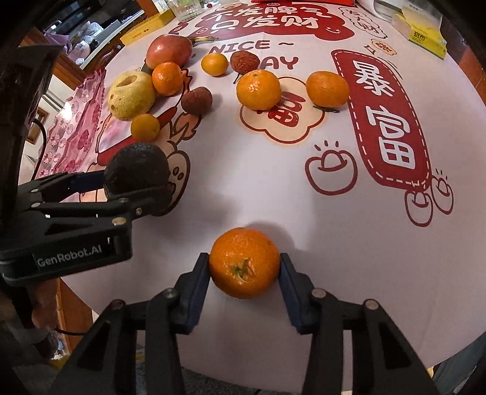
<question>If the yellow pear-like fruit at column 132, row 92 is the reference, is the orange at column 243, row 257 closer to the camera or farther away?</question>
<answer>closer</answer>
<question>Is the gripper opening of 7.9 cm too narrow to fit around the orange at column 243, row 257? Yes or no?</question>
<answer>No.</answer>
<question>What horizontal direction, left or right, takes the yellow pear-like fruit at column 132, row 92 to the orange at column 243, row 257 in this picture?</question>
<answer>right</answer>
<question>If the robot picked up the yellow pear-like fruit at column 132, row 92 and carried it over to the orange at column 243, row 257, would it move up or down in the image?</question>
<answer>down</answer>
